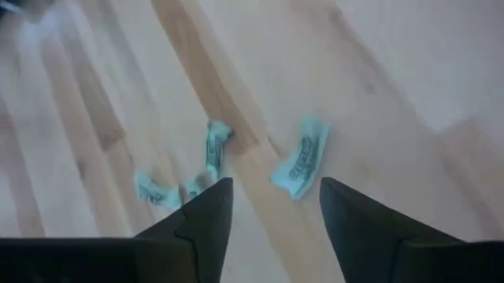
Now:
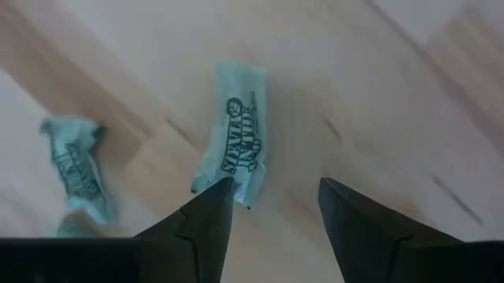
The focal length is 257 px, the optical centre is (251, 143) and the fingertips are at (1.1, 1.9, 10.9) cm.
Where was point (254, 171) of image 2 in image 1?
[306, 180]
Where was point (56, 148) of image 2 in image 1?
[209, 137]
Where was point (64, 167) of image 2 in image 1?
[210, 147]
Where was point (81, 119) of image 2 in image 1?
[225, 126]
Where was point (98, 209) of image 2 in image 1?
[217, 175]
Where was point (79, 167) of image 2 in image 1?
[217, 149]
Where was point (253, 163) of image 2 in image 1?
[307, 176]
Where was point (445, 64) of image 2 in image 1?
[446, 146]
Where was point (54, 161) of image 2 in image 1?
[207, 143]
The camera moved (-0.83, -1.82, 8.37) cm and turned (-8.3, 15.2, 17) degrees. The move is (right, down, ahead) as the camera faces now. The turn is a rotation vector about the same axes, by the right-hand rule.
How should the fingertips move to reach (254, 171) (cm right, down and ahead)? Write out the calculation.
Match in image 1: (306, 180)
Lens distortion: small
Without the rotation = (306, 180) rotated by (8.3, -15.2, -17) degrees = (240, 135)
Disparity in y = 135 - 171 = -36 px
Pixels from centre = 135 - 143 = -8 px
Depth = (focal length · move down - pixels from centre · move ahead) / disparity = (257 · (-1.82) - (-8) · 8.37) / (-36) = (-467.74 - (-66.96)) / (-36) = -400.78 / (-36) = 11.1 cm
Right of the camera = (x - centre x) · depth / focal length = (254 - 251) · 11.1 / 257 = 0.1 cm
Down from the camera = (y - centre y) · depth / focal length = (171 - 143) · 11.1 / 257 = 1.2 cm
Offset = (right, down, depth) - fingertips = (0.1, 1.2, 11.1) - (1.1, 1.9, 10.9) = (-1.0, -0.7, 0.2) cm
If I closed now, would that point be between the fingertips? yes
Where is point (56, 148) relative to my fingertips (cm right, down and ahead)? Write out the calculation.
Match in image 1: (209, 137)
Lens distortion: small
Without the rotation = (209, 137) rotated by (8.3, -15.2, -17) degrees = (128, 122)
Disparity in x = 128 - 56 = 72 px
Pixels from centre = 128 - 251 = -123 px
Depth = (focal length · move right - pixels from centre · move ahead) / disparity = (257 · (-0.83) - (-123) · 8.37) / 72 = (-213.31 - (-1029.51)) / 72 = 816.2 / 72 = 11.3 cm
Right of the camera = (x - centre x) · depth / focal length = (56 - 251) · 11.3 / 257 = -8.6 cm
Down from the camera = (y - centre y) · depth / focal length = (148 - 143) · 11.3 / 257 = 0.2 cm
Offset = (right, down, depth) - fingertips = (-8.6, 0.2, 11.3) - (1.1, 1.9, 10.9) = (-9.7, -1.7, 0.4) cm
If I closed now, would that point be between the fingertips? no
